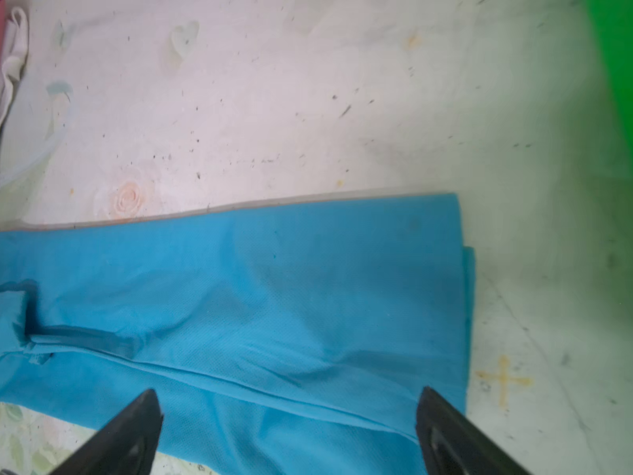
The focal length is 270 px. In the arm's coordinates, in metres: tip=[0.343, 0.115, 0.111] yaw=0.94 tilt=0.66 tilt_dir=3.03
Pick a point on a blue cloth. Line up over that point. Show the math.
Blue cloth: at (288, 319)
Spot straight below the gripper: (334, 346)
Gap right in the picture ~ -0.031 m
Gap up in the picture ~ 0.013 m
Picture right, in the arm's axes = (cos(yaw), sin(yaw)) = (cos(0.94), sin(0.94)) = (0.590, 0.808)
Picture up, in the arm's axes = (-sin(yaw), cos(yaw)) = (-0.808, 0.590)
Move = gap right * picture right + gap up * picture up = -0.031 * (0.590, 0.808) + 0.013 * (-0.808, 0.590) = (-0.029, -0.017) m
New position = tip + move = (0.343, 0.115) + (-0.029, -0.017) = (0.314, 0.098) m
Distance to move = sqrt((-0.029)**2 + (-0.017)**2) = 0.034 m
Lined up before the move (within 0.02 m)? 0.034 >= 0.02, so no
